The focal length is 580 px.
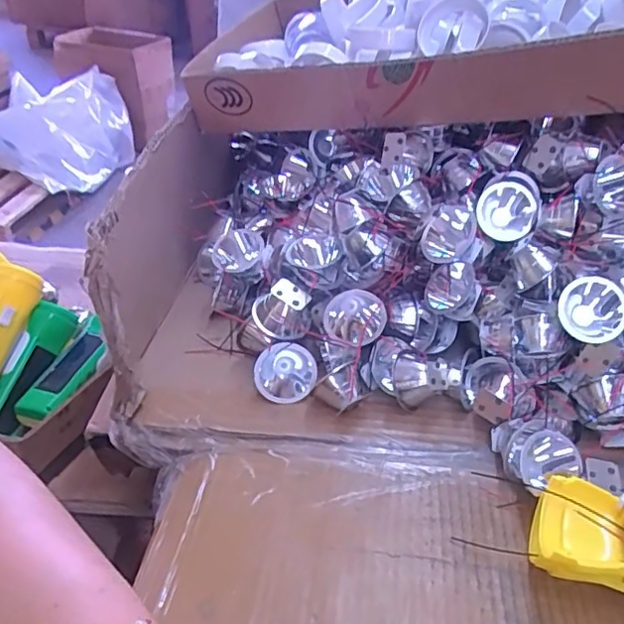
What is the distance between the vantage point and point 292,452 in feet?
1.294

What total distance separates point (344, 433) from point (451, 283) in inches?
5.31

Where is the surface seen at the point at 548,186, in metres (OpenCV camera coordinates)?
(0.184, -0.098, 0.436)

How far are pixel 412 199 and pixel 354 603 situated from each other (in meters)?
0.265

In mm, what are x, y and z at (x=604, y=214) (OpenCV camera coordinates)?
(208, -69, 395)

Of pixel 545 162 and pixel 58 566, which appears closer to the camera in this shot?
pixel 58 566

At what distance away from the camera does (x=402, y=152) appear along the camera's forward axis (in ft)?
1.509

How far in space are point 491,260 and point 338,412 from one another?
17.3 centimetres

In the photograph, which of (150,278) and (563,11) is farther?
(150,278)

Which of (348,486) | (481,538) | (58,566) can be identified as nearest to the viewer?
(58,566)

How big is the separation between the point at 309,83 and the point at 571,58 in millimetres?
203

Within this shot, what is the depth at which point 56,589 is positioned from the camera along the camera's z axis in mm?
227

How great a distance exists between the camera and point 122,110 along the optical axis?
266.9 centimetres

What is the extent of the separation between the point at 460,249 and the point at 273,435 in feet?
0.617

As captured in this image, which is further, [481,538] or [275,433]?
[275,433]

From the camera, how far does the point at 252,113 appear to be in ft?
1.726

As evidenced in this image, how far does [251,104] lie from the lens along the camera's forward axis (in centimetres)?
51.9

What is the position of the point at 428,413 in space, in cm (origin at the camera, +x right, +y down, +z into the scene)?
(8.5, 7.4, 41.3)

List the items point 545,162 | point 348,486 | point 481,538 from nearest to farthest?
point 481,538 → point 348,486 → point 545,162

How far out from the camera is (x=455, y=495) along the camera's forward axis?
14.27 inches

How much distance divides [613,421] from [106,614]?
0.314m

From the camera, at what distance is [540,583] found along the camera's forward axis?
314 mm

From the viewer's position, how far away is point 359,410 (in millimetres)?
414
